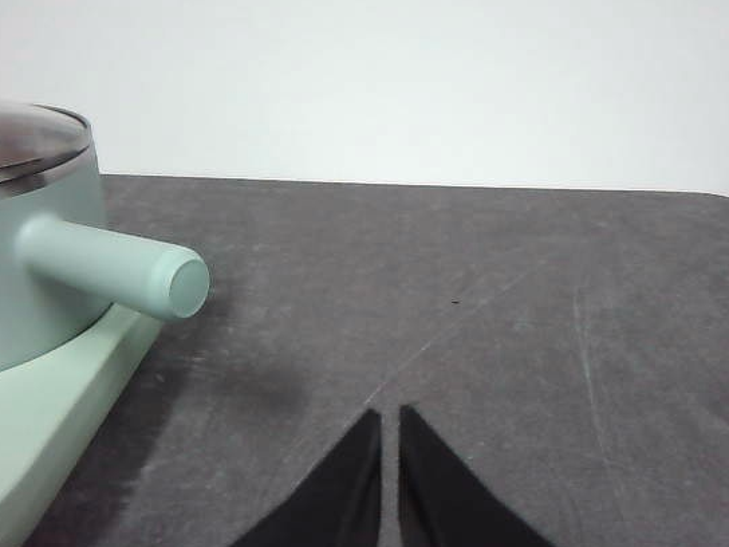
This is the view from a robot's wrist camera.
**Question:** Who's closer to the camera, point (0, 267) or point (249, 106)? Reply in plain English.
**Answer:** When point (0, 267) and point (249, 106) are compared by distance to the camera, the closer is point (0, 267).

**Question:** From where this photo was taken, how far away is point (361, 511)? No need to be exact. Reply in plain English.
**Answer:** The camera is separated from point (361, 511) by 9cm.

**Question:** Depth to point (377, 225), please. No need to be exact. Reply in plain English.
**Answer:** The camera sees point (377, 225) at a depth of 61cm.

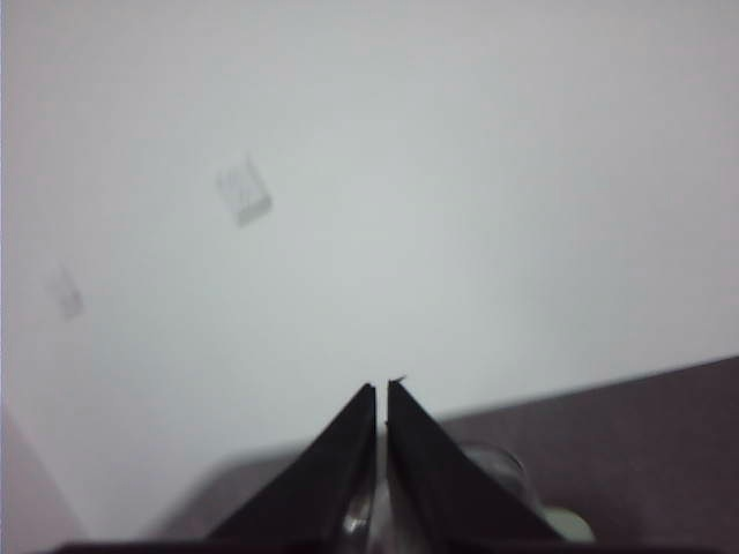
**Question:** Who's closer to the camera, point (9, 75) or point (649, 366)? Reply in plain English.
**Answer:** When point (9, 75) and point (649, 366) are compared by distance to the camera, the closer is point (649, 366).

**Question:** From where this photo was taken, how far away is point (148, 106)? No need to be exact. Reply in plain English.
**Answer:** The camera is separated from point (148, 106) by 84cm.

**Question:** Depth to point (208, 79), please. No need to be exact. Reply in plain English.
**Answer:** The camera sees point (208, 79) at a depth of 80cm.

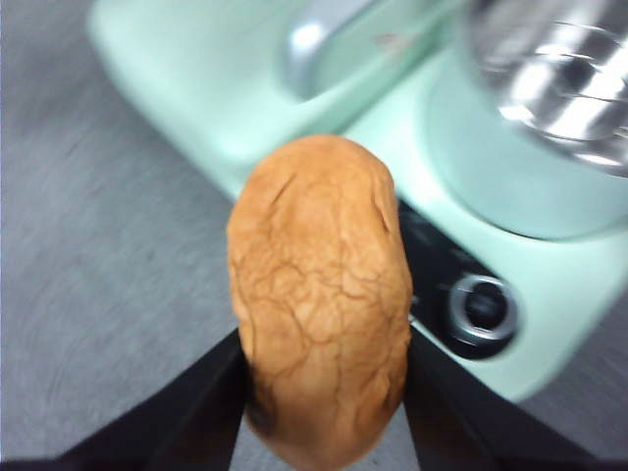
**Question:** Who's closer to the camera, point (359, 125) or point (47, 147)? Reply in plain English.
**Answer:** When point (359, 125) and point (47, 147) are compared by distance to the camera, the closer is point (359, 125).

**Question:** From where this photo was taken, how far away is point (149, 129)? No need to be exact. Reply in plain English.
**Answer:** The camera is separated from point (149, 129) by 35cm.

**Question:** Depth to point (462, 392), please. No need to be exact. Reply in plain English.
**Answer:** The camera sees point (462, 392) at a depth of 8cm.

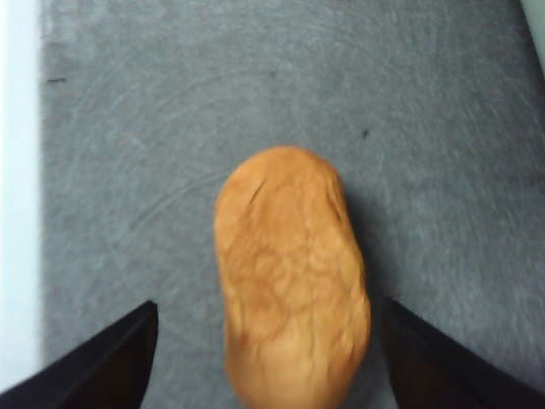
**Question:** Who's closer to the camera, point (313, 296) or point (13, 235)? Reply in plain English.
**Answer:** When point (313, 296) and point (13, 235) are compared by distance to the camera, the closer is point (313, 296).

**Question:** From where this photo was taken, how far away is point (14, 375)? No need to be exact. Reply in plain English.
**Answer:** The camera is separated from point (14, 375) by 18cm.

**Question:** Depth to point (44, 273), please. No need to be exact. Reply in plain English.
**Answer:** The camera sees point (44, 273) at a depth of 19cm.

